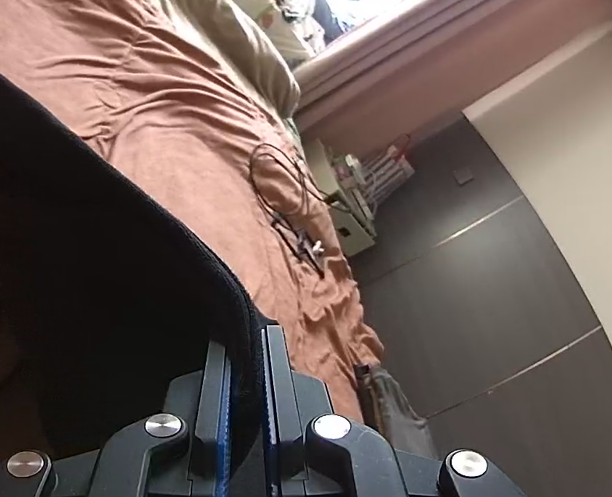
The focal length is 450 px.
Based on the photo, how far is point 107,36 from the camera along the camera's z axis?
609 mm

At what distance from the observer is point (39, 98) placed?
0.409 m

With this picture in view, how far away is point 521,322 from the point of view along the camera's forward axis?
1626 millimetres

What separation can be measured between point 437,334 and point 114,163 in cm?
158.3

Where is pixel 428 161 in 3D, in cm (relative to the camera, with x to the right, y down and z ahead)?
(63.6, -43.5, 219.5)

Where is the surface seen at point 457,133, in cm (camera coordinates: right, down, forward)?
(80.5, -58.0, 218.1)

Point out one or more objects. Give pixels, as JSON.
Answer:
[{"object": "thin cable", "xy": [283, 190]}, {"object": "black garment", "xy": [95, 241]}]

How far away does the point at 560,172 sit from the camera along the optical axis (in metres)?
1.804

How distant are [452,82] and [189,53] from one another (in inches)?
59.90

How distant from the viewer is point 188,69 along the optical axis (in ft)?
2.624

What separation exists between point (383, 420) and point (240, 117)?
0.686 m

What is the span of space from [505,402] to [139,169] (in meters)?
1.547

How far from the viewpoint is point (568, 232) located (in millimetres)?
1680

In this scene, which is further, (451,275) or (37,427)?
(451,275)

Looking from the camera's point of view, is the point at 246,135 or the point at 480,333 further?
the point at 480,333

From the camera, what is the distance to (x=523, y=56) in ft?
6.354

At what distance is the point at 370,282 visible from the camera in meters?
2.048

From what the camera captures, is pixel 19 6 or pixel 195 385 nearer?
pixel 195 385
